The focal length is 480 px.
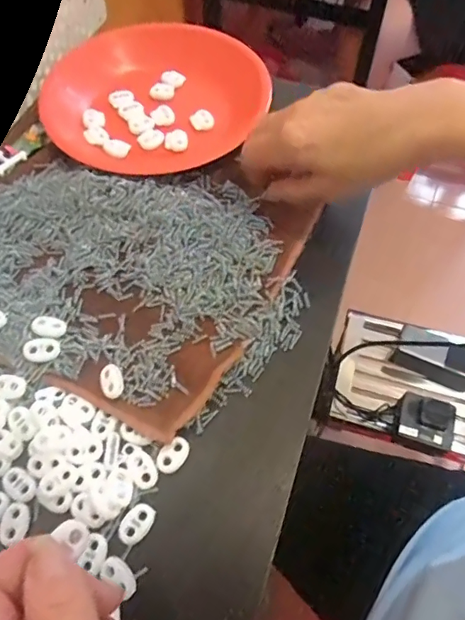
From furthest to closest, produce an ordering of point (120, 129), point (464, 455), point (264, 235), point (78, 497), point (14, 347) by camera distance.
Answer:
point (464, 455)
point (120, 129)
point (264, 235)
point (14, 347)
point (78, 497)

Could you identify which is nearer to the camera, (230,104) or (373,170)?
(373,170)

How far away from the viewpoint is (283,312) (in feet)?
1.109

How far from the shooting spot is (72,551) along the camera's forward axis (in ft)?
0.650

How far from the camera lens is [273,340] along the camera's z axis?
1.072 feet

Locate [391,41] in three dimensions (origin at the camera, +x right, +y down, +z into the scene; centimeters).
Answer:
(36.2, -61.1, 109.4)

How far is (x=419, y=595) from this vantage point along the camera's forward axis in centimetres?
32.6

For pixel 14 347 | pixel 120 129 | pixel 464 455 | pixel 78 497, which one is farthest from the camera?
pixel 464 455

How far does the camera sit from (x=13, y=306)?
0.336m

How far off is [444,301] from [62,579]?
958mm

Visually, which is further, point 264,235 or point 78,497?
point 264,235

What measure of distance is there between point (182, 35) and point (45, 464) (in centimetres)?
41.8

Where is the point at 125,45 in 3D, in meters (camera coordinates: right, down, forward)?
(-0.104, -0.258, 0.467)

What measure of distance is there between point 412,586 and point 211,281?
257 millimetres

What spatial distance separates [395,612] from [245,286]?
24.7 centimetres

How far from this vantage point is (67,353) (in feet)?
1.043

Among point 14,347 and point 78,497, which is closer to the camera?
point 78,497

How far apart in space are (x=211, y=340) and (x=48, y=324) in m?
0.111

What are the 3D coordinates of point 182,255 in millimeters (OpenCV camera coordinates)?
(-37, -41, 358)

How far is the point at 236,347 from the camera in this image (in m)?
0.324

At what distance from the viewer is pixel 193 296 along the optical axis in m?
0.341

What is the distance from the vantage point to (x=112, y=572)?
0.842 ft

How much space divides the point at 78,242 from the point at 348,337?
57.1cm
